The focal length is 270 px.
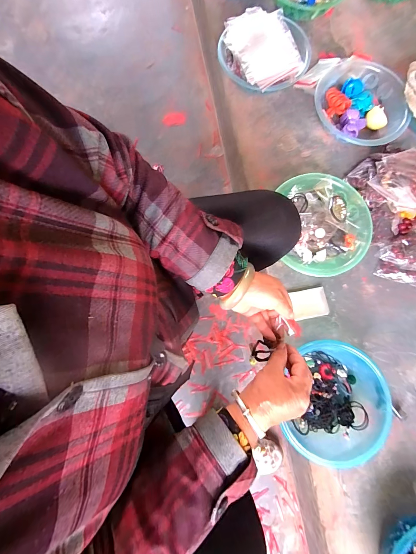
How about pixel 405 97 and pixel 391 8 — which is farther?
pixel 391 8

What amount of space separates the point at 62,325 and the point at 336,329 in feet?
2.037

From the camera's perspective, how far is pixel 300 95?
0.716 meters

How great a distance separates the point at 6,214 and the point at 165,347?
216 mm

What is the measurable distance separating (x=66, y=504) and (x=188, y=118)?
3.298 ft

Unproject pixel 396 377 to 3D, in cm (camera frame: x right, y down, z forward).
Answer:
(42.9, 22.1, 63.9)

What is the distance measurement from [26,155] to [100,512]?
0.270 m

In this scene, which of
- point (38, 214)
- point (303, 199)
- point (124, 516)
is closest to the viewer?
point (38, 214)

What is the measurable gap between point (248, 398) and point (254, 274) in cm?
15.6

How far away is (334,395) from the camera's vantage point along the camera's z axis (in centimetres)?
61.9

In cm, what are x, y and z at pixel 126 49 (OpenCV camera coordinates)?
(-30.2, -85.5, 91.5)

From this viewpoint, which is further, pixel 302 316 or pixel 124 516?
pixel 302 316

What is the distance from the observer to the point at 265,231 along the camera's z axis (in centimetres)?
40.3

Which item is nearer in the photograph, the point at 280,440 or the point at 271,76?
the point at 271,76

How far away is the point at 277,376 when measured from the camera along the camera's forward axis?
35.4 cm

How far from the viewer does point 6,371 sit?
5.53 inches

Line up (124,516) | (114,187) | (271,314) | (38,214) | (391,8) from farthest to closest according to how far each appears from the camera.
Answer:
(391,8) > (271,314) > (124,516) > (114,187) > (38,214)

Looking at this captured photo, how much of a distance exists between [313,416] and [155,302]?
1.661 feet

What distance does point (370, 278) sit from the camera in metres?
0.653

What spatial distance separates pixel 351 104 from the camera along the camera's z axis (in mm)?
641

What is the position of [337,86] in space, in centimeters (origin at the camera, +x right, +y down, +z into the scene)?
(34.8, -52.1, 67.8)

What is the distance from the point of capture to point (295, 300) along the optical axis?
2.088 feet

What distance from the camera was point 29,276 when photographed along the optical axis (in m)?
0.162
